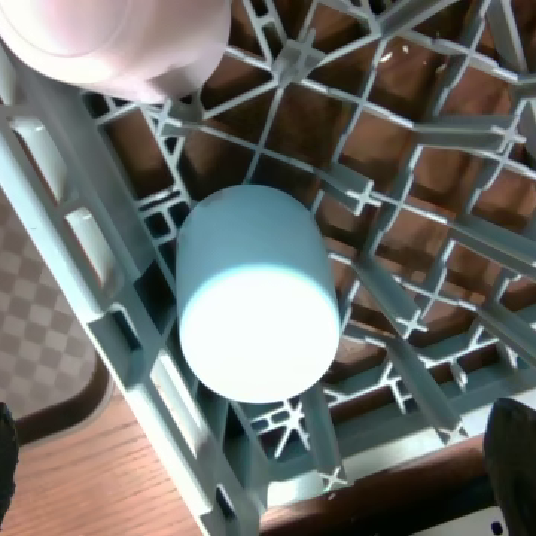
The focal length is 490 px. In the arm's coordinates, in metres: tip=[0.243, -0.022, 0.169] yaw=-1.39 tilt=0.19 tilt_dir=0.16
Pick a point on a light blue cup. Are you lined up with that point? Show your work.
Light blue cup: pixel (256, 291)
Going straight down, the gripper lands at: (240, 315)
Gap right in the image ≈ 0.006 m
Gap up in the image ≈ 0.009 m
Image right, in the arm's axes = (cos(yaw), sin(yaw)) = (cos(-1.39), sin(-1.39)) = (0.180, -0.984)
Image up, in the arm's axes = (-sin(yaw), cos(yaw)) = (0.984, 0.180)
Move = gap right × image right + gap up × image up = 0.006 × (0.180, -0.984) + 0.009 × (0.984, 0.180) = (0.010, -0.004) m
Target = tip + move = (0.243, -0.022) + (0.010, -0.004) = (0.253, -0.026) m
Length of the move = √(0.010² + (-0.004)²) = 0.011 m
Lined up (within 0.02 m)? 0.011 < 0.02, so yes
